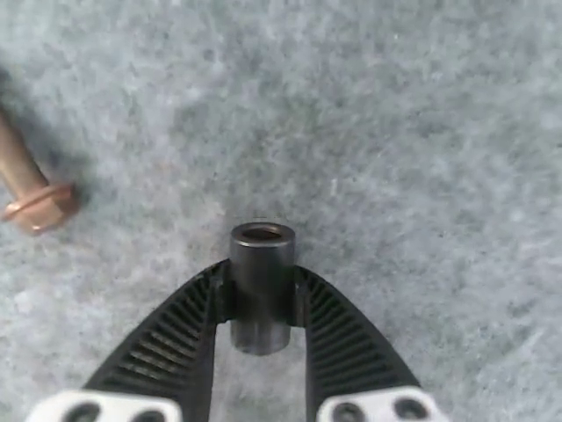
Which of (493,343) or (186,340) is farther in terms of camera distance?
(493,343)

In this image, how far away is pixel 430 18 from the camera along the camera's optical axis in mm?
107

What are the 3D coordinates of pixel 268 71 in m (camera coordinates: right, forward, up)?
(-0.002, 0.111, 0.038)

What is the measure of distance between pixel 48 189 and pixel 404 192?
101mm

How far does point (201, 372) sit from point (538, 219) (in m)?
0.11

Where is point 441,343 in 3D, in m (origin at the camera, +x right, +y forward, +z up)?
(0.054, 0.132, -0.045)

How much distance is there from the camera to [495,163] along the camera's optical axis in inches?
4.61

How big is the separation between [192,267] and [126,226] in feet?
0.08

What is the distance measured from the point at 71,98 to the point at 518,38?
125 mm

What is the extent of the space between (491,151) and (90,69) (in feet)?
0.38

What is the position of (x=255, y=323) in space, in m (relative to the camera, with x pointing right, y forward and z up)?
(-0.006, 0.112, -0.032)

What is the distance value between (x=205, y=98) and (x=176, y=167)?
0.86 inches

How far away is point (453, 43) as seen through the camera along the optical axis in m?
0.11

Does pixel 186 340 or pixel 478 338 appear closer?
pixel 186 340

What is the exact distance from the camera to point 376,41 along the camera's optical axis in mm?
109

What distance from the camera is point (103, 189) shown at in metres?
0.12

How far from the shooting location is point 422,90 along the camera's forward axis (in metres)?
0.11

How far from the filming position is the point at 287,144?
0.381ft

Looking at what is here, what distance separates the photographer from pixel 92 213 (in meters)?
0.12

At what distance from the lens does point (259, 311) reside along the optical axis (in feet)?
0.36
